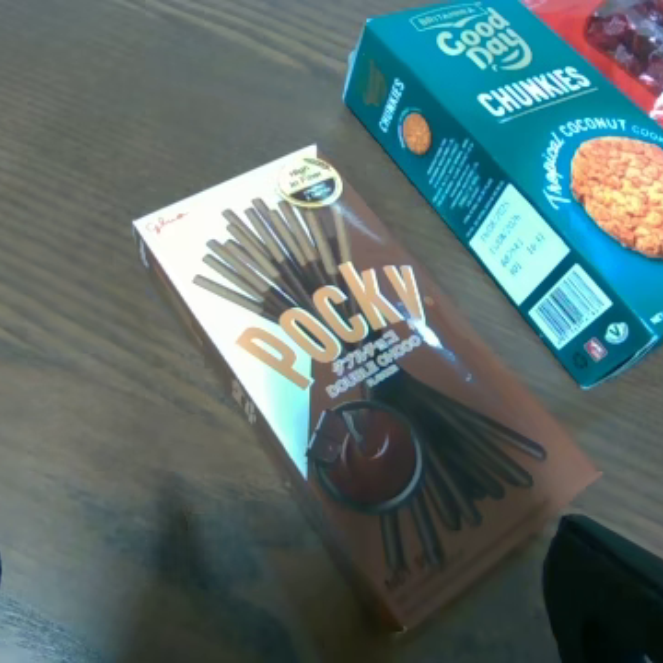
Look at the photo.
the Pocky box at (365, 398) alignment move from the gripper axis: right: 2.9 cm, then down: 2.2 cm
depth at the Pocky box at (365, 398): 17.5 cm
